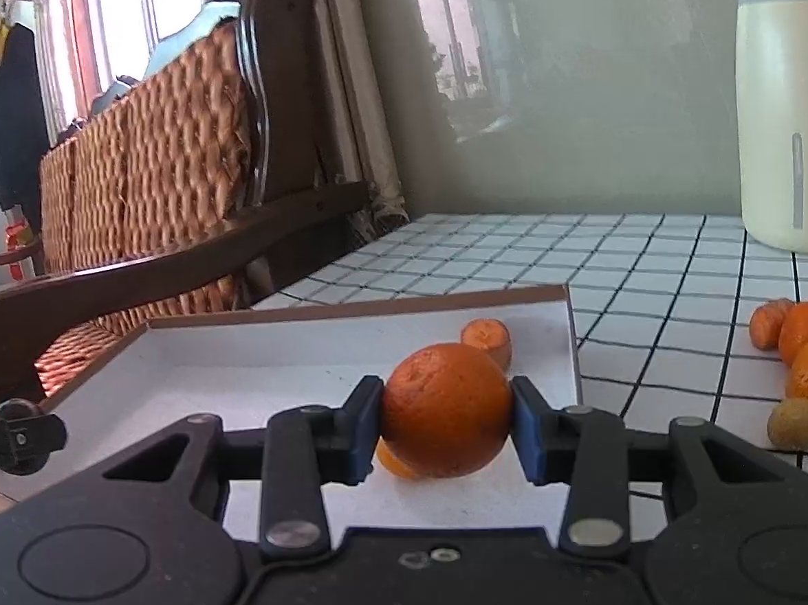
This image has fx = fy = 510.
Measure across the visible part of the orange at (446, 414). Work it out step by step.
Physical size ≈ 3.4 cm
Edge pixels: (444, 478), (450, 343)
Size in the image = √((450 − 444)² + (478 − 343)²) = 135 px
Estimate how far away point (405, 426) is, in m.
0.116
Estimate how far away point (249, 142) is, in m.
0.640
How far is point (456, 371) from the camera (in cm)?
12.1
